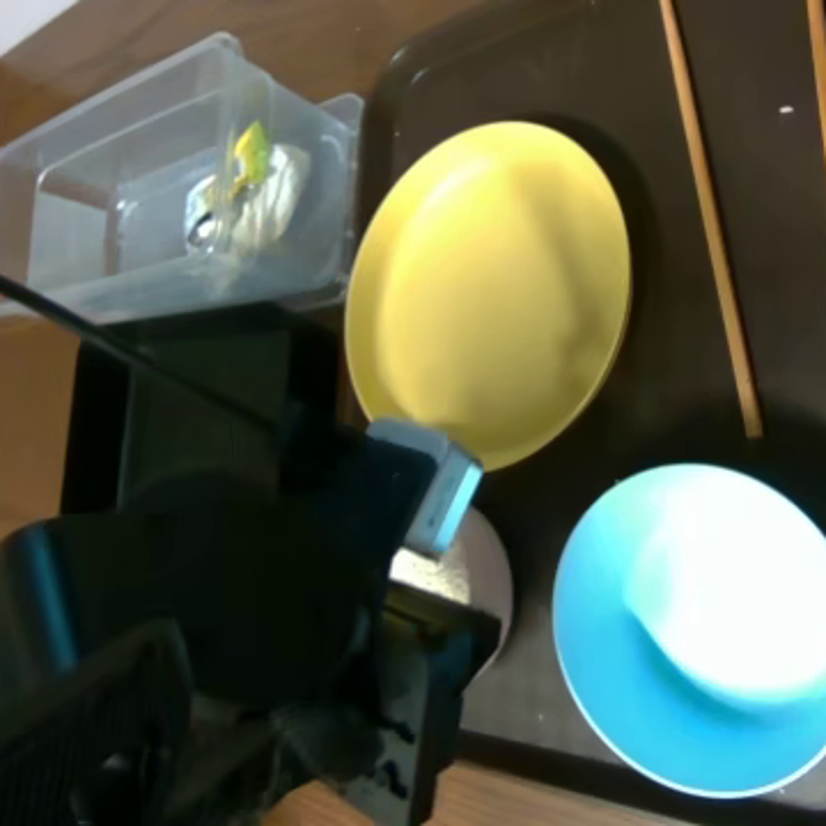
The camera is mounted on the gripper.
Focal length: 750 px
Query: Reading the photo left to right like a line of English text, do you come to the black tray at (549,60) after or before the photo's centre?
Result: after
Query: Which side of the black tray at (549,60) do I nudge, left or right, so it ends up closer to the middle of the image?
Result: right
